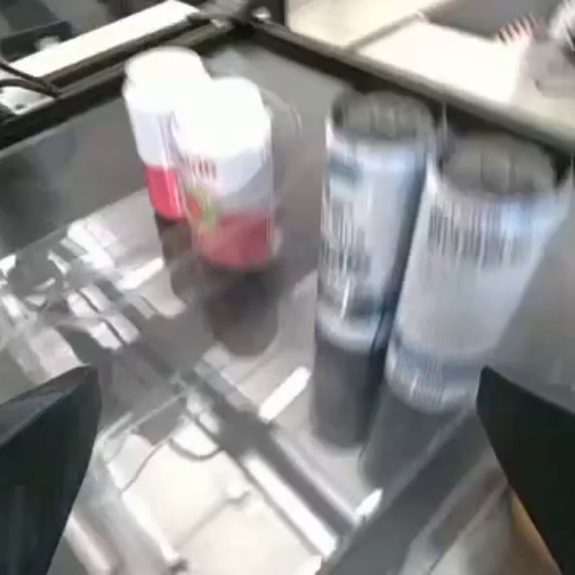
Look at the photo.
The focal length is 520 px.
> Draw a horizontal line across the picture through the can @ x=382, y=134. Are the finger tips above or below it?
below
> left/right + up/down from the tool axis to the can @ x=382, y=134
5.5 cm to the right and 3.9 cm up
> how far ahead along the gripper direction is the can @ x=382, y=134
15.2 cm
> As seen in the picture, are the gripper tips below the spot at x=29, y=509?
no
